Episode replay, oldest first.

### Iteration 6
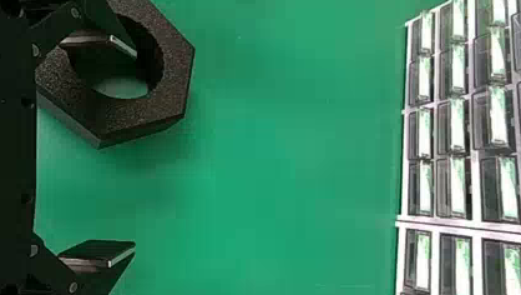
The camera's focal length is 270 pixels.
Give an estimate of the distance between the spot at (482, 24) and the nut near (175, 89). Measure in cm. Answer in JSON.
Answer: {"value_cm": 40.1}
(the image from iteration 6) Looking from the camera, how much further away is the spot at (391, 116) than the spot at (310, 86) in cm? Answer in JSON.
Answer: {"value_cm": 6.7}

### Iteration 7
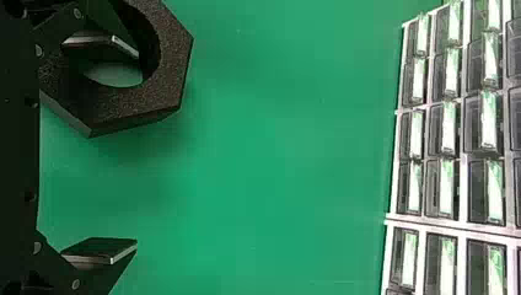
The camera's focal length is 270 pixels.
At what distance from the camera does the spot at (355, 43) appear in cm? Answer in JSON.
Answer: {"value_cm": 38.3}
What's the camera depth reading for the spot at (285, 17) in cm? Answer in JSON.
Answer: {"value_cm": 31.9}
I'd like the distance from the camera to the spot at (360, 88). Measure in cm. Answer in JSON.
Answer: {"value_cm": 38.4}

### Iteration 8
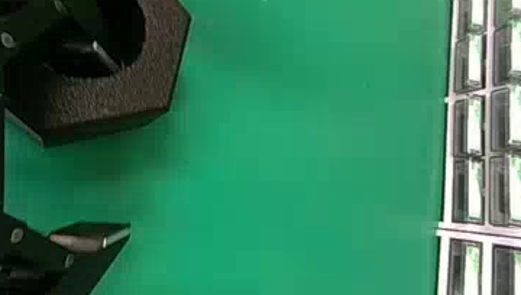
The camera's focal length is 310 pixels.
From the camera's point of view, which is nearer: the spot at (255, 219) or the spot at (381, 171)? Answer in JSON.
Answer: {"value": "spot at (255, 219)"}
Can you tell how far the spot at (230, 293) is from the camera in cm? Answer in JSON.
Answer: {"value_cm": 24.1}
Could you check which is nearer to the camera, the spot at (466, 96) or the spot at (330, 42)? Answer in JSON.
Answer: {"value": "spot at (330, 42)"}

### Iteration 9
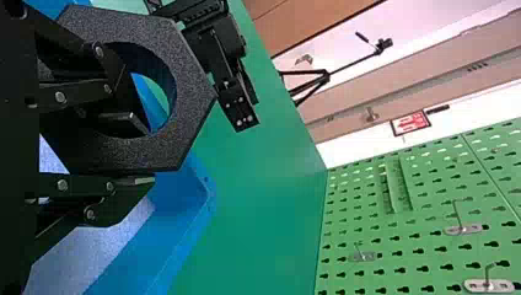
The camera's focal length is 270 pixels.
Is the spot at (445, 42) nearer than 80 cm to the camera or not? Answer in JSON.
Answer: {"value": false}
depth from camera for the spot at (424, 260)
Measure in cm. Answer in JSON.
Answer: {"value_cm": 59.9}
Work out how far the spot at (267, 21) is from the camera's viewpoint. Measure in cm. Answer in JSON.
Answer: {"value_cm": 203.6}
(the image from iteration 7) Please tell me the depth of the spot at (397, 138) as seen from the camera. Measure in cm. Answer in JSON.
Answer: {"value_cm": 40.3}
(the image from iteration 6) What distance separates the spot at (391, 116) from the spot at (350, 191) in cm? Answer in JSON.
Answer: {"value_cm": 14.3}
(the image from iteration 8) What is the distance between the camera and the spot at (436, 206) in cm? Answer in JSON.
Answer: {"value_cm": 37.0}
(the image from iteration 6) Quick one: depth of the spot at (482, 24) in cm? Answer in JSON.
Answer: {"value_cm": 34.9}
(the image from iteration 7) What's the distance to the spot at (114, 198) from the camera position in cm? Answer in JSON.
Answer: {"value_cm": 21.5}
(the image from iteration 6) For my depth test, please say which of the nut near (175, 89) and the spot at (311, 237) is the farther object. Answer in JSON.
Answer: {"value": "spot at (311, 237)"}
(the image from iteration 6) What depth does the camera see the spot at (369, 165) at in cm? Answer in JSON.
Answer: {"value_cm": 37.1}
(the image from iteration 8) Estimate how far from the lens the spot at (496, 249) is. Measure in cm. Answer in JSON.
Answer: {"value_cm": 31.0}
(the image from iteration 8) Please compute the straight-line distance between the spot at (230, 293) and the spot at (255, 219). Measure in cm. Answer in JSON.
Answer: {"value_cm": 5.9}
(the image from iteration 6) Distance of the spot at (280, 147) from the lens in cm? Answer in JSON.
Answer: {"value_cm": 30.8}
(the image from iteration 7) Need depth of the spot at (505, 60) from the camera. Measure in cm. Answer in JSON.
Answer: {"value_cm": 30.8}
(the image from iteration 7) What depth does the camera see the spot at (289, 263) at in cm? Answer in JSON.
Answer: {"value_cm": 29.8}
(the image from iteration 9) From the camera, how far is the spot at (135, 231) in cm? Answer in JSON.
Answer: {"value_cm": 32.0}
